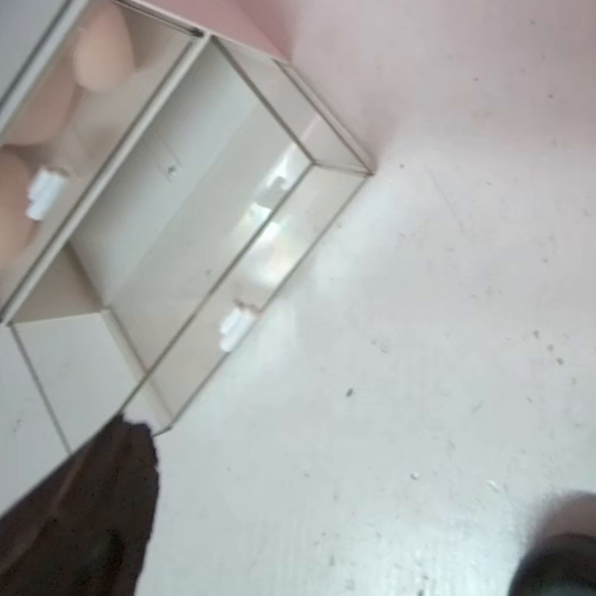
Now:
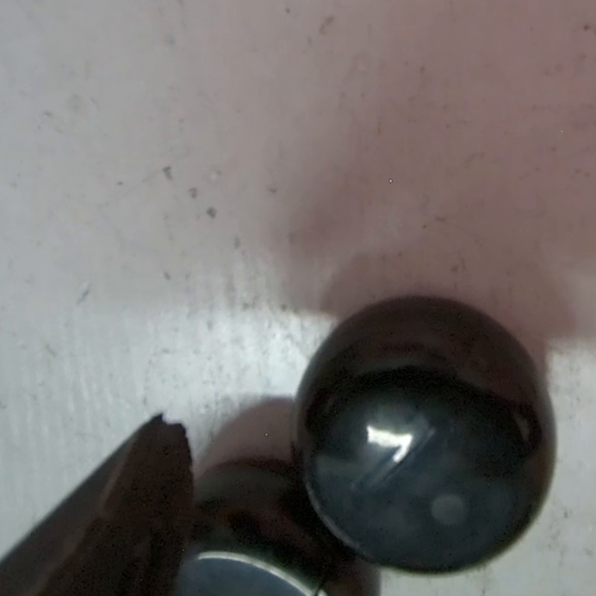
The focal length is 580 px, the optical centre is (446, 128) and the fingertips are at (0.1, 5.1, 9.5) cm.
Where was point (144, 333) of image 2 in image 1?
[510, 437]
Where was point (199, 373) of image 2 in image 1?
[543, 469]
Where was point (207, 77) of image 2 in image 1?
[564, 281]
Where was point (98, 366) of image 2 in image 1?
[479, 457]
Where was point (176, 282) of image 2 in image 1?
[534, 405]
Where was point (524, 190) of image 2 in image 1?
out of view
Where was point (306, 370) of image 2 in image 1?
out of view
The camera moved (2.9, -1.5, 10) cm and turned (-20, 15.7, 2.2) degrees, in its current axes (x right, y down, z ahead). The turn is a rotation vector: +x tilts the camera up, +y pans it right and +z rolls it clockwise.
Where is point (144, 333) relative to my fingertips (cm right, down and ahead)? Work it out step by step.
In image 1: (510, 437)
Lens distortion: small
With the camera's turn undone = (510, 437) rotated by (20, -15.7, -2.2) degrees = (357, 211)
Parallax in x = 357 - 144 = 213 px
Pixels from centre = 357 - 446 = -89 px
Depth = (focal length * move right - pixels from centre * move ahead) / parallax = (580 * 2.9 - (-89) * 10) / 213 = (1682 - (-890)) / 213 = 2572 / 213 = 12.1 cm
Right of the camera: about -6.3 cm
Down from the camera: about 4.0 cm
From the fingertips = (right, down, depth) - fingertips = (-6.3, 4.0, 12.1) - (0.1, 5.1, 9.5) = (-6.4, -1.1, 2.6) cm
Between the fingers? no
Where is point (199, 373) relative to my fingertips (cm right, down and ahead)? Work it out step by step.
In image 1: (543, 469)
Lens distortion: small
With the camera's turn undone = (543, 469) rotated by (20, -15.7, -2.2) degrees = (387, 232)
Parallax in x = 387 - 199 = 188 px
Pixels from centre = 387 - 446 = -59 px
Depth = (focal length * move right - pixels from centre * move ahead) / parallax = (580 * 2.9 - (-59) * 10) / 188 = (1682 - (-590)) / 188 = 2272 / 188 = 12.1 cm
Right of the camera: about -5.2 cm
Down from the camera: about 4.8 cm
From the fingertips = (right, down, depth) - fingertips = (-5.2, 4.8, 12.1) - (0.1, 5.1, 9.5) = (-5.3, -0.3, 2.6) cm
Between the fingers? no
